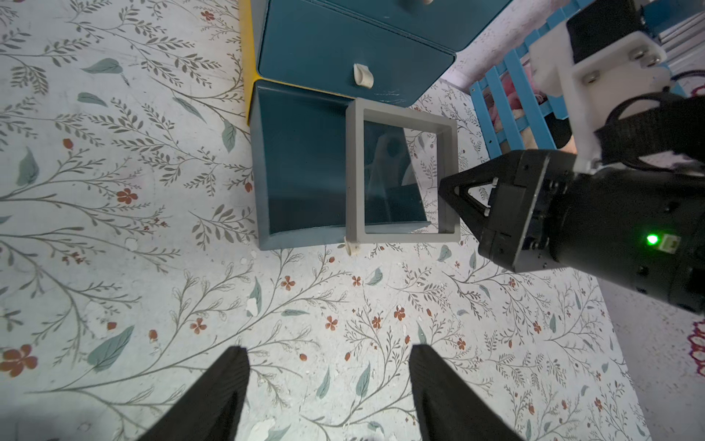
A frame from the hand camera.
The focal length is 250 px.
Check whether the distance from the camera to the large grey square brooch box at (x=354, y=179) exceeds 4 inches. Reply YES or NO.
YES
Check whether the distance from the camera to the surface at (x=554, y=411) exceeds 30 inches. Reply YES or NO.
NO
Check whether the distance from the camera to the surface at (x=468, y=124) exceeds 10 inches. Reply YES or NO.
YES
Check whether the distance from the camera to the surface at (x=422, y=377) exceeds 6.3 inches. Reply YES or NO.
NO
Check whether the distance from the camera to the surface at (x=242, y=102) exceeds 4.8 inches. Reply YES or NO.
YES
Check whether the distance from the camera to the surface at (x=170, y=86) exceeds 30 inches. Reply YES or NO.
NO
